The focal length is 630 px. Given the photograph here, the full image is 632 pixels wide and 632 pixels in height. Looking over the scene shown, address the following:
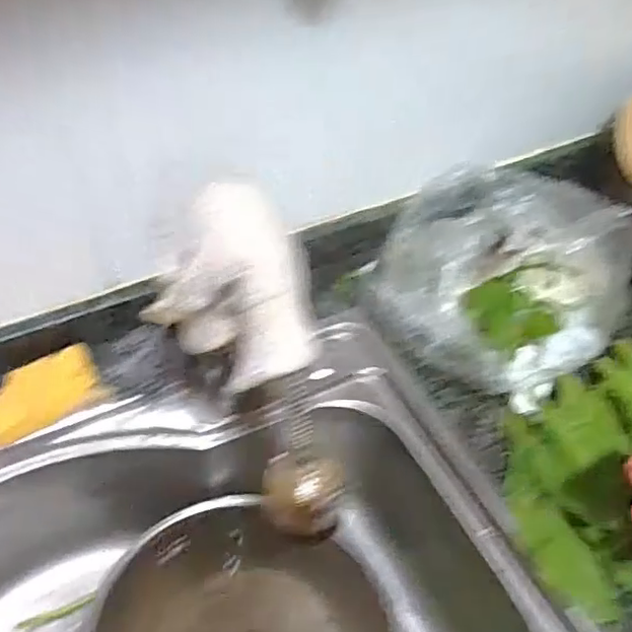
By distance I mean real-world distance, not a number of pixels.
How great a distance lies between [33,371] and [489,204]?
45.5 cm

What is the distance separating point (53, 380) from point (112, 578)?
0.197m

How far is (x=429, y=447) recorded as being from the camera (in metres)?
0.583

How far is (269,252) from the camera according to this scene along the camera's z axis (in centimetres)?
32.7

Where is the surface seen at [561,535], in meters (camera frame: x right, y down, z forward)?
(0.192, 0.174, 0.502)

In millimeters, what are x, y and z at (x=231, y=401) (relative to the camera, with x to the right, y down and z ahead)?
(-82, 83, 603)

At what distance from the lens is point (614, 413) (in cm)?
54.0

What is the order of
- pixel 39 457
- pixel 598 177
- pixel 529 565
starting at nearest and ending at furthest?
1. pixel 529 565
2. pixel 39 457
3. pixel 598 177

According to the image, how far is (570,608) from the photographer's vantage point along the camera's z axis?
481 millimetres

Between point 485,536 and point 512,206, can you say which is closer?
point 485,536

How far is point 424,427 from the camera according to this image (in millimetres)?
593

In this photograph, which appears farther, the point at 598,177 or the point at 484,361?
the point at 598,177

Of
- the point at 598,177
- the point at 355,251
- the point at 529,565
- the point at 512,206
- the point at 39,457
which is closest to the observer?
the point at 529,565

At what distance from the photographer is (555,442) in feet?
1.743

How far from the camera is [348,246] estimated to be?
27.15 inches

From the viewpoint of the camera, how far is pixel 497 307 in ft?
2.083

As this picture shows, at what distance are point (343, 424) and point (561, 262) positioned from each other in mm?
270

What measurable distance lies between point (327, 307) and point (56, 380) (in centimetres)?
28.5

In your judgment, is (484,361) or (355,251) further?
(355,251)

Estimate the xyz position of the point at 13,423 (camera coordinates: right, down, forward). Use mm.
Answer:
(-273, 97, 540)

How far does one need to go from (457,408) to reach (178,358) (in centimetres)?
26.7

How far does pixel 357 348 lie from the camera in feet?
2.110

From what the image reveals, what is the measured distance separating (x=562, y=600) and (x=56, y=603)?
496 mm
